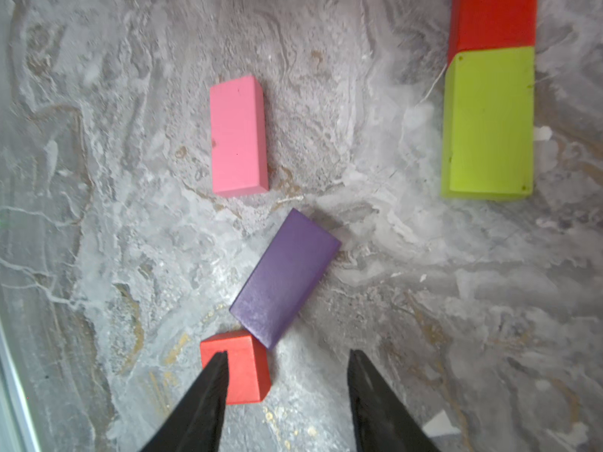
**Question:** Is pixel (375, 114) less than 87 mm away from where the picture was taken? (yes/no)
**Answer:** no

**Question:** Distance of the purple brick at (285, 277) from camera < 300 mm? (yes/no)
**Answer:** yes

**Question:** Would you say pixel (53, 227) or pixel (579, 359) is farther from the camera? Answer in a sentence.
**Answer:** Of pixel (53, 227) and pixel (579, 359), the one sitting further away is pixel (53, 227).

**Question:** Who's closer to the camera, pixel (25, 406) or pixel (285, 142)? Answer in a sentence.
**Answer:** Measured from the camera, the closer of pixel (25, 406) and pixel (285, 142) is pixel (285, 142).

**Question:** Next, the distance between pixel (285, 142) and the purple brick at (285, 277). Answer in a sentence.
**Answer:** The 3D distance between pixel (285, 142) and the purple brick at (285, 277) comes to 72 mm.

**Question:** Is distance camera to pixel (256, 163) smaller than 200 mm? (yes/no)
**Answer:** yes

